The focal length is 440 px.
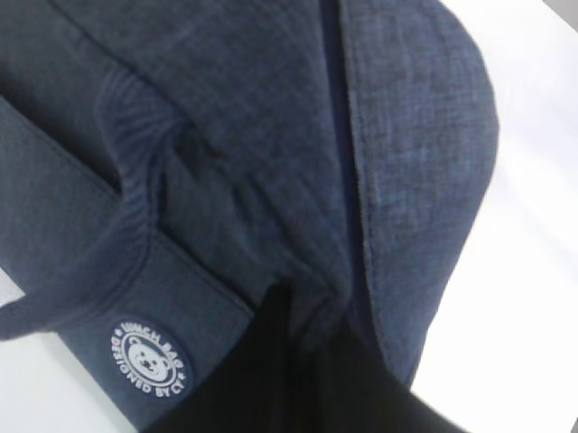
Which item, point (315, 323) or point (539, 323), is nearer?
point (315, 323)

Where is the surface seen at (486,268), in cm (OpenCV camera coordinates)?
(16.2, 5.5, 36.7)

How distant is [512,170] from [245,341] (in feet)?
1.361

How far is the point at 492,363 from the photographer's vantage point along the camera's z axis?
32.8cm

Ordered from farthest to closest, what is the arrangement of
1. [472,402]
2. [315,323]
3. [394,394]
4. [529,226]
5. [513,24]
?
1. [513,24]
2. [529,226]
3. [472,402]
4. [315,323]
5. [394,394]

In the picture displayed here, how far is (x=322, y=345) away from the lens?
0.287 feet

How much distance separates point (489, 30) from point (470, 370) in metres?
0.404

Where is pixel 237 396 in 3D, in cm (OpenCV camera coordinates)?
(-0.8, 3.0, 7.0)

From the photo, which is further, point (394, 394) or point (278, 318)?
point (278, 318)

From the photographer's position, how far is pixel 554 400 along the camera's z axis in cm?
33.2

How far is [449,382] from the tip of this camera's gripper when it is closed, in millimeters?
236

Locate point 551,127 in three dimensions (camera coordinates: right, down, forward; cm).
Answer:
(28.3, -8.0, 48.5)

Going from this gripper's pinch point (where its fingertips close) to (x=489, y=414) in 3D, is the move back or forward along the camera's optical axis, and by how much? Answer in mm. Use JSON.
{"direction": "forward", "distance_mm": 189}

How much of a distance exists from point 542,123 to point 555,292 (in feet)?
0.651

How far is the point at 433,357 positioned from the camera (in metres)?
0.314

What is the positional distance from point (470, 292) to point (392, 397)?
0.310 meters

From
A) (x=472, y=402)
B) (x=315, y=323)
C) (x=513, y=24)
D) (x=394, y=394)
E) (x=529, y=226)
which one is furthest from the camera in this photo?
(x=513, y=24)

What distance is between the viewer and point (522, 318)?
1.167 ft

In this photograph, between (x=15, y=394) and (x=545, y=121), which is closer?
(x=15, y=394)

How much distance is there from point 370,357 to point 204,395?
3.1 cm

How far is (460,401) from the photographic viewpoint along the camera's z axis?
0.306 meters

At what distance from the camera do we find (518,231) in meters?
0.398

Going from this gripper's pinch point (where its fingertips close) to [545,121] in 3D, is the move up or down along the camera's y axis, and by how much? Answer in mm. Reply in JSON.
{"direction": "up", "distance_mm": 123}

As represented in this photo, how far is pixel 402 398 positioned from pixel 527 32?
616 mm

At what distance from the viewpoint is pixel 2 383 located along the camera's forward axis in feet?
0.754

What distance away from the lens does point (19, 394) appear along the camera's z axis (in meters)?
0.230

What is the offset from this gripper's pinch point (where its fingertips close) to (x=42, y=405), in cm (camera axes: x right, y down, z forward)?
(-13.0, 7.0, 11.1)
